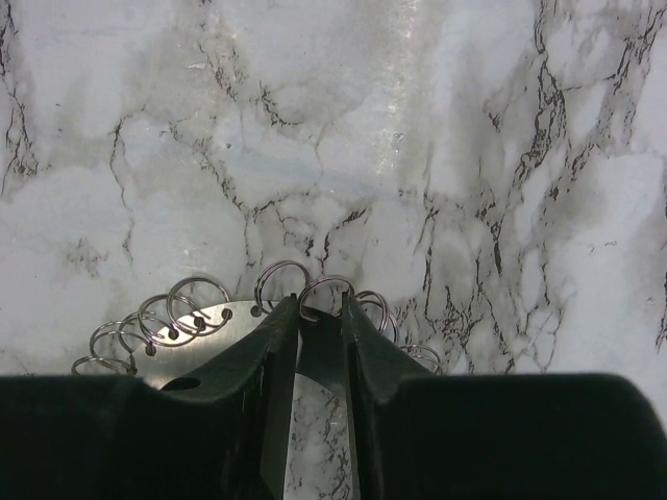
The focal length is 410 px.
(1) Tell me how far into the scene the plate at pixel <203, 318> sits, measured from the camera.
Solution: Approximately 6.4 in.
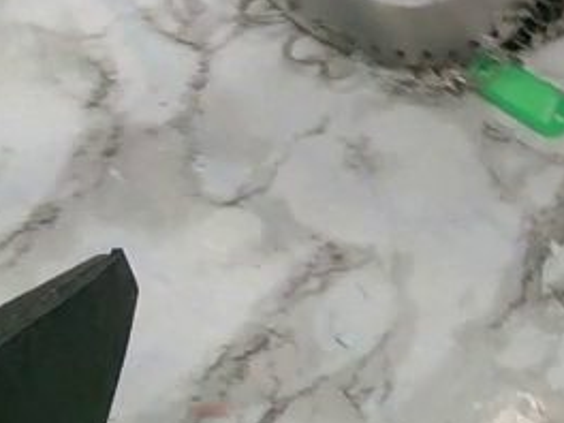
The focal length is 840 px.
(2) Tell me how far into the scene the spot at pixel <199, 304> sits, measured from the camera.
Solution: Approximately 11.1 in.
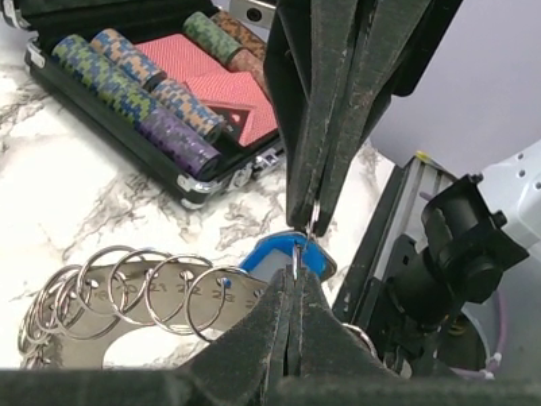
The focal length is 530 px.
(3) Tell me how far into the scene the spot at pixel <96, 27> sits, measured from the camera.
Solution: Approximately 21.3 in.
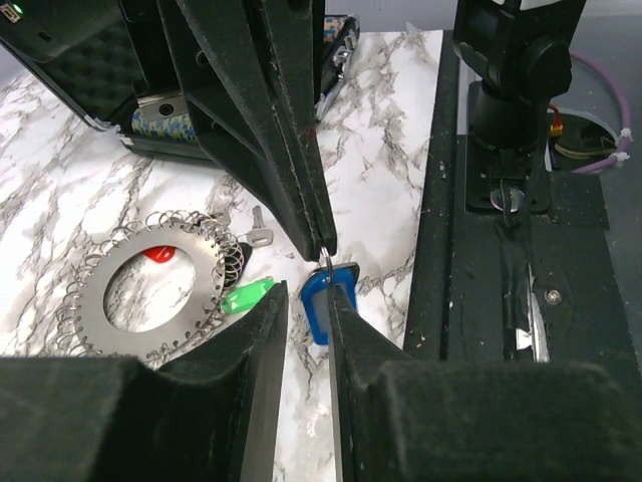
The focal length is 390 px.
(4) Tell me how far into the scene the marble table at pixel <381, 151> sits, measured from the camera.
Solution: Approximately 16.6 in.
